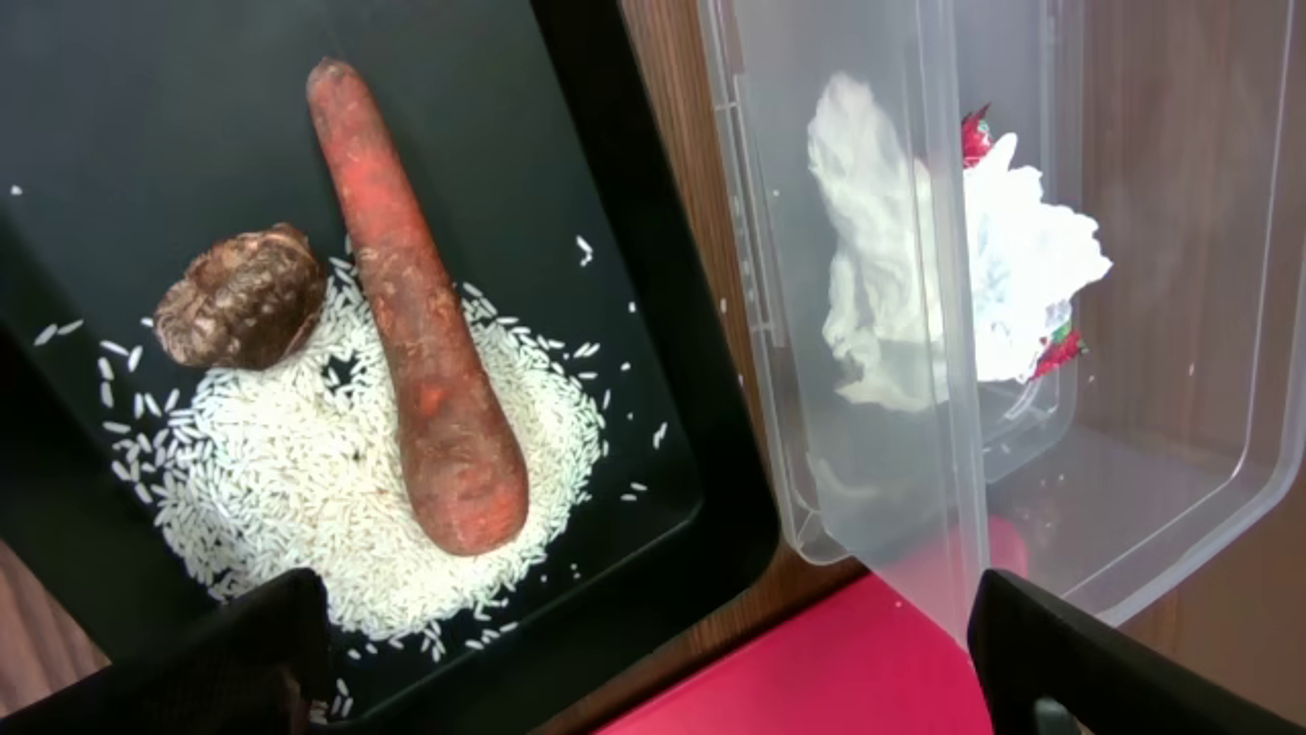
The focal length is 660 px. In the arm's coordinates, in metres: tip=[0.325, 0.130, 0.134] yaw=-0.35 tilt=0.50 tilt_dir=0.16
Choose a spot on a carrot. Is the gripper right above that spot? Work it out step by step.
Carrot: pixel (460, 452)
Spot straight below the gripper: (487, 407)
Offset right in the picture ≈ -0.009 m
Offset up in the picture ≈ -0.011 m
Picture right, in the arm's axes = (cos(yaw), sin(yaw)) = (cos(-0.35), sin(-0.35)) = (0.939, -0.343)
Picture up, in the arm's axes = (-sin(yaw), cos(yaw)) = (0.343, 0.939)
Move = offset right × picture right + offset up × picture up = -0.009 × (0.939, -0.343) + (-0.011) × (0.343, 0.939) = (-0.012, -0.007) m
New position = tip + move = (0.325, 0.130) + (-0.012, -0.007) = (0.313, 0.123) m
Distance to move = √((-0.012)² + (-0.007)²) = 0.014 m
Lined up (within 0.02 m)? 0.014 < 0.02, so yes
